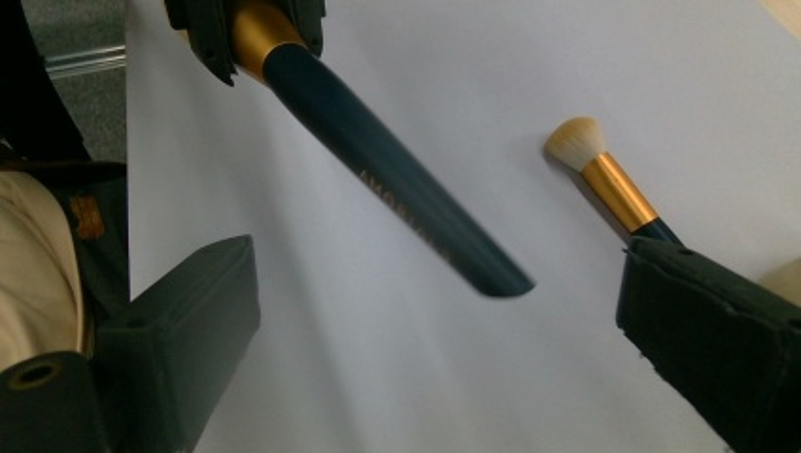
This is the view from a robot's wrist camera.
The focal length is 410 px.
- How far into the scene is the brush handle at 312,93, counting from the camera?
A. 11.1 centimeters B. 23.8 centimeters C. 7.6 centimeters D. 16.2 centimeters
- A
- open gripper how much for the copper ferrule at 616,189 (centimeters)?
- 1.7 centimeters
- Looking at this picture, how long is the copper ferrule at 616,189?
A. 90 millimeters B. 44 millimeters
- B
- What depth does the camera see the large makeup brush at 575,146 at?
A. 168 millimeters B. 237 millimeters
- B
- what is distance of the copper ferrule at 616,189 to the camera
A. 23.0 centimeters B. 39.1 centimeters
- A
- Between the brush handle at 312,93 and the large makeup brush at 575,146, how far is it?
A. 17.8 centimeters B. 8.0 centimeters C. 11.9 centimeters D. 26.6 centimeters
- A
